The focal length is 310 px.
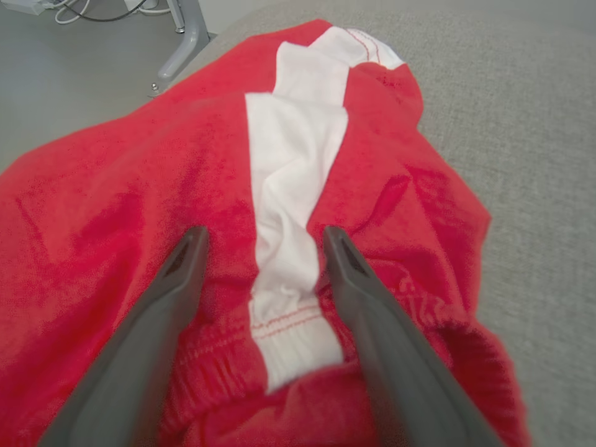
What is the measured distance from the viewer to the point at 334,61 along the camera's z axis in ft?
0.52

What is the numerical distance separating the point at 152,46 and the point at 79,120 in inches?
12.42

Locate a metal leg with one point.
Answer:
[189,46]

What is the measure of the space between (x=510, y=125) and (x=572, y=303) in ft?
0.27

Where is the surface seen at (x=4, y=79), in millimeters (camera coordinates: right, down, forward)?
(-1012, -497, 918)

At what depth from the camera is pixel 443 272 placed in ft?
0.35

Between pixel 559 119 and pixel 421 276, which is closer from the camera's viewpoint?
pixel 421 276

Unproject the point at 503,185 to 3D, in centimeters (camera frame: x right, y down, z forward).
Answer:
(8.4, -1.5, 12.8)

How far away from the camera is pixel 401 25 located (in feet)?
0.66

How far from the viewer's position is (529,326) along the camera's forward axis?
0.10 m

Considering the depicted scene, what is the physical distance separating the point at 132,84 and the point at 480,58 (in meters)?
0.92

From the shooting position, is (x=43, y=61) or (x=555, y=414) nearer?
(x=555, y=414)

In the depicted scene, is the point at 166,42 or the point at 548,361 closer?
the point at 548,361

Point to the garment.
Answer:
(95, 217)

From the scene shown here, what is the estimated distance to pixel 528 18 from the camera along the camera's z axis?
0.19 meters

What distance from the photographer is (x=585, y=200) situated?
0.12 meters

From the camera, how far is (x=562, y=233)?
0.382 ft

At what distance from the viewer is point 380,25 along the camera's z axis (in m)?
0.20

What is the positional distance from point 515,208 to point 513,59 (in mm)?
101
